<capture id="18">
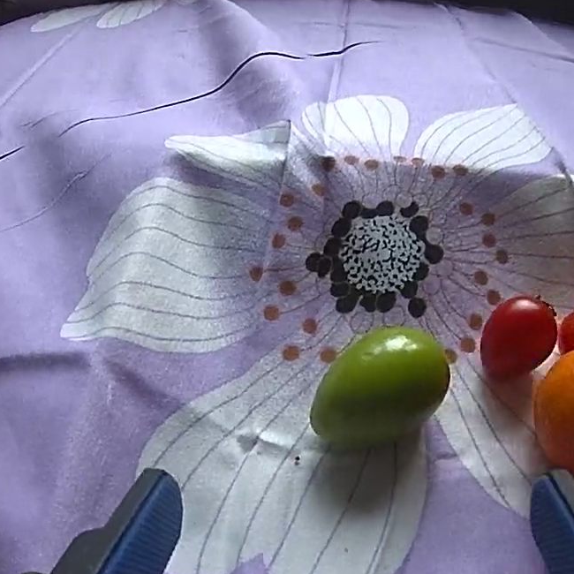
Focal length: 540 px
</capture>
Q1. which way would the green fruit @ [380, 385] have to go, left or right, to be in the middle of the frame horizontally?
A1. left

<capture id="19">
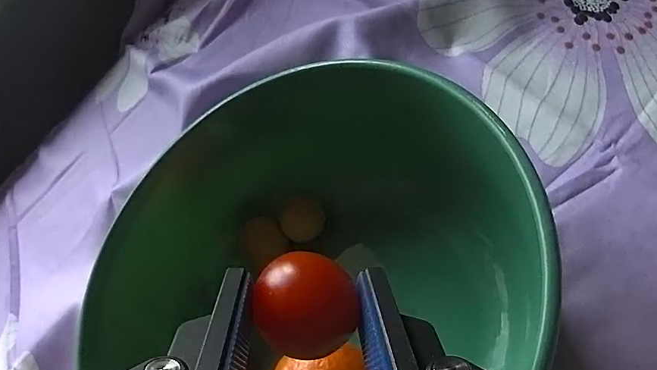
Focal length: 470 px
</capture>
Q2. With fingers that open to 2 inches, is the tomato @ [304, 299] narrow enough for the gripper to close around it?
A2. yes

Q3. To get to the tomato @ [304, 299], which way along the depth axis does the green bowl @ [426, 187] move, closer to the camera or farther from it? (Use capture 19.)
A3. closer

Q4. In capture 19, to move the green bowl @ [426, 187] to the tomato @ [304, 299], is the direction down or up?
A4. down

